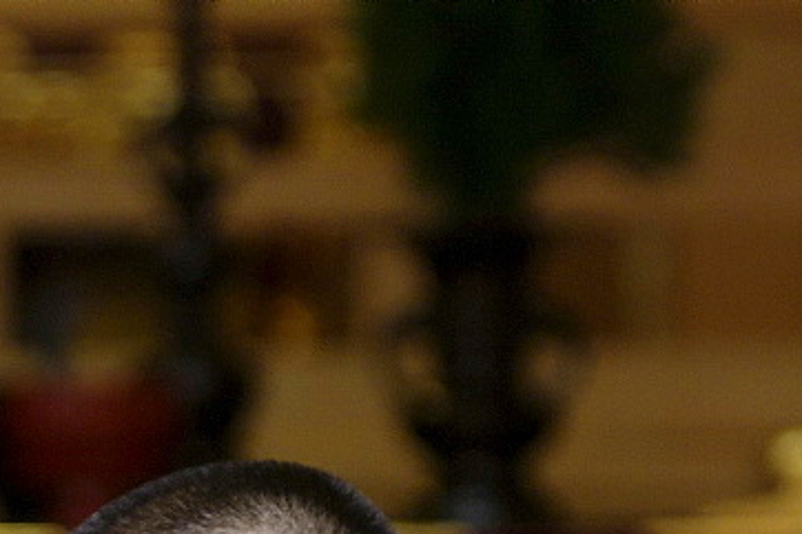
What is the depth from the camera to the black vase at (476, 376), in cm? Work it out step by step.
Edges: (486, 219), (473, 531)
True span across the view ~ 34.5 cm
Span in the image = sqrt((486 - 473)**2 + (531 - 219)**2) = 312 px
Focal length ~ 5370 px
Distance from the camera = focal length * true span / span in the image = 5370 * 34.5 / 312 = 593.8 cm
